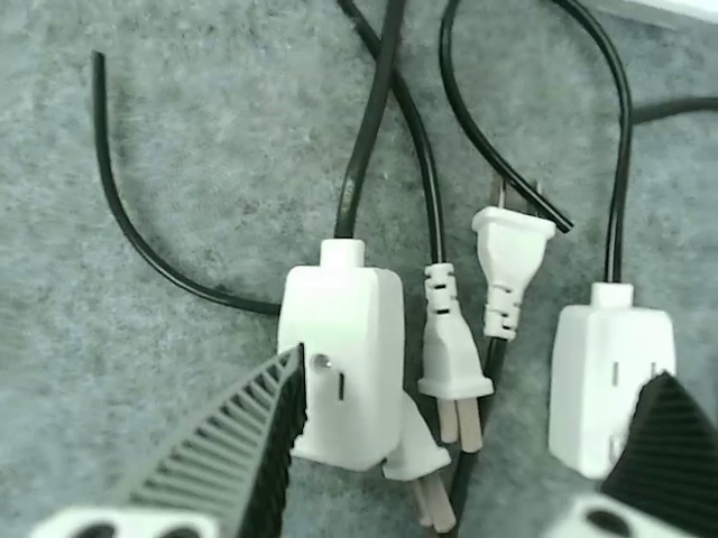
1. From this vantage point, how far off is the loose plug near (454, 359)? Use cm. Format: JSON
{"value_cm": 13.6}
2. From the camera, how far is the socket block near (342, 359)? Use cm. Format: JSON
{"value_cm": 11.5}
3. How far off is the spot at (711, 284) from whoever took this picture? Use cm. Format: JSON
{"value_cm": 16.6}
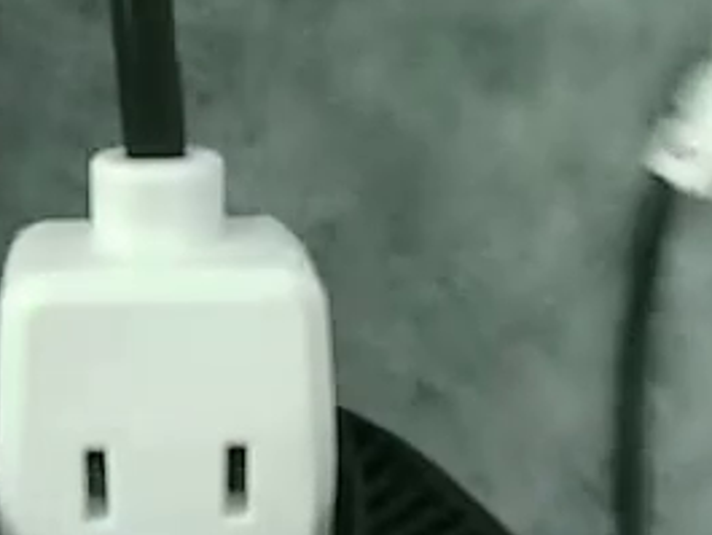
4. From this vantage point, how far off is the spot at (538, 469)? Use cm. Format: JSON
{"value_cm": 14.3}
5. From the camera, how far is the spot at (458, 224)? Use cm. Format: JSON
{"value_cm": 13.1}
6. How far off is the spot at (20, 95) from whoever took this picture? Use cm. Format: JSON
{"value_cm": 11.4}
